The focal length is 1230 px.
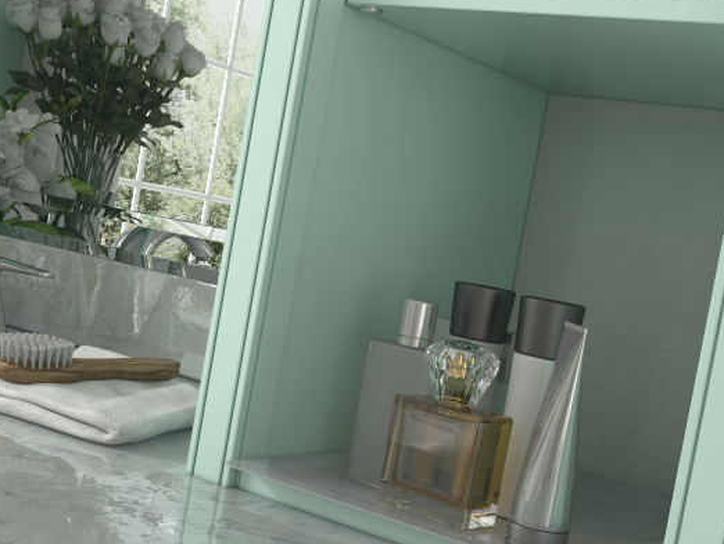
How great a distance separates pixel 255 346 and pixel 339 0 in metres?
0.31

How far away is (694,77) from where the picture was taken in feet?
3.70

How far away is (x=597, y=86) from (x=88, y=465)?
25.5 inches

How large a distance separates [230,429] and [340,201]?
23cm

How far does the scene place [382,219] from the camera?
3.91ft

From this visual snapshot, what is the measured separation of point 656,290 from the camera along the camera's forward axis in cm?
132

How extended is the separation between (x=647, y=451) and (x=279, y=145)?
0.54 metres

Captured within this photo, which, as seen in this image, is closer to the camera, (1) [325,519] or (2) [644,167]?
(1) [325,519]

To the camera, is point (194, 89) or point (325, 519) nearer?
point (325, 519)

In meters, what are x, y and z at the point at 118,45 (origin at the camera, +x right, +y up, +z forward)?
(-0.35, 0.33, 1.83)

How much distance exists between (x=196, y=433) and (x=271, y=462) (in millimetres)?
73

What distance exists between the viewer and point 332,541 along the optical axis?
948 mm

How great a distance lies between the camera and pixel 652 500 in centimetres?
123

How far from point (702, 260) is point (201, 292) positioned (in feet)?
2.29

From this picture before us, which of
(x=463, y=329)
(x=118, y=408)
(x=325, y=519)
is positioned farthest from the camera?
(x=118, y=408)

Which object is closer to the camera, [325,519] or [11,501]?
[11,501]

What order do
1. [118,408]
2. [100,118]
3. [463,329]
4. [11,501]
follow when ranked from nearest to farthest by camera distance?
[11,501], [463,329], [118,408], [100,118]

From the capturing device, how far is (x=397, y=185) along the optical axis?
1.20 metres

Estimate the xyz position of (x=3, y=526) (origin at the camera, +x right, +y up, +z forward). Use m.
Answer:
(-0.24, -0.17, 0.84)

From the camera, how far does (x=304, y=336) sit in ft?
3.69

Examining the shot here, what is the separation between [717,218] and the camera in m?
1.28

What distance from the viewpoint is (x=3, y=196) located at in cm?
194

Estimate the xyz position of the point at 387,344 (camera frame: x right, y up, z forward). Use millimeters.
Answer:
(89, -252, 4230)
